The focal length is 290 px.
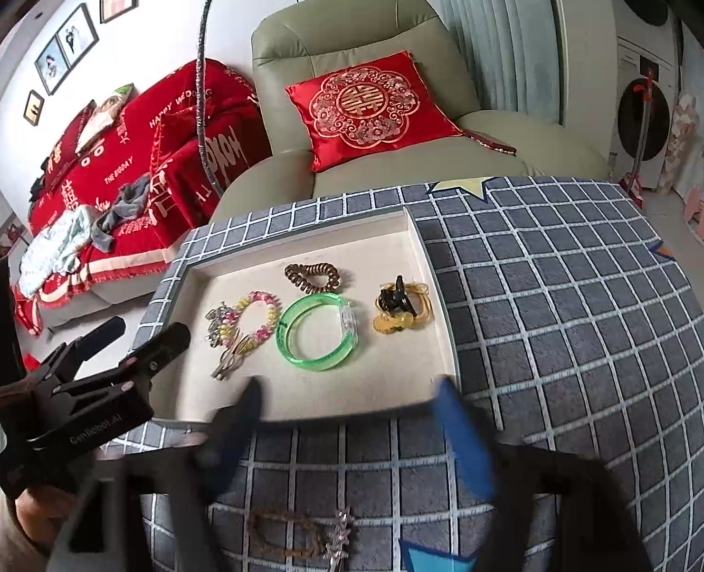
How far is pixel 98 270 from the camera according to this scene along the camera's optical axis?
0.96 meters

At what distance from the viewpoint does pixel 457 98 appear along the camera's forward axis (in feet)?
2.69

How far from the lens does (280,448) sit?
0.666 ft

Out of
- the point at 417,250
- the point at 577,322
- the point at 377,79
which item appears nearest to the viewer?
the point at 577,322

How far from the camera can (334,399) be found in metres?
0.22

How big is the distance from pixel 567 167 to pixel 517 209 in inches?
12.93

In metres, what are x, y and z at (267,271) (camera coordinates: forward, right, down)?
(0.342, -0.102, -0.018)

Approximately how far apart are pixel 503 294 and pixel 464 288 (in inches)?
1.53

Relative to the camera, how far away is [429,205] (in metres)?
0.35

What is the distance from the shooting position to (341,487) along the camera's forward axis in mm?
174

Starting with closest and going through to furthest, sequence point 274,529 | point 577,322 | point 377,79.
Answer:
point 274,529 → point 577,322 → point 377,79

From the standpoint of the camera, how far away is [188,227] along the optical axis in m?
0.83

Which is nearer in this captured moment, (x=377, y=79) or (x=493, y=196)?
(x=493, y=196)

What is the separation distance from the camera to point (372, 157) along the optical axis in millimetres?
697

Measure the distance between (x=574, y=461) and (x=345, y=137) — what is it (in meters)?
0.80

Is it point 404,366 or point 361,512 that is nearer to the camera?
point 361,512

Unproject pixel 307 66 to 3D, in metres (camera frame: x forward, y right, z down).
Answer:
(0.807, -0.152, -0.775)

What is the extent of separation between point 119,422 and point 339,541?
0.517ft

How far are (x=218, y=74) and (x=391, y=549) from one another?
166.6cm

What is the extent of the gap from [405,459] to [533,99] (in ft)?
3.33

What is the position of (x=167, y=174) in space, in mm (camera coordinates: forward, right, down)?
(690, -538, -339)

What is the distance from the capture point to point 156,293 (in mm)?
383

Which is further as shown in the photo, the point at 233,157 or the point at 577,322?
the point at 233,157
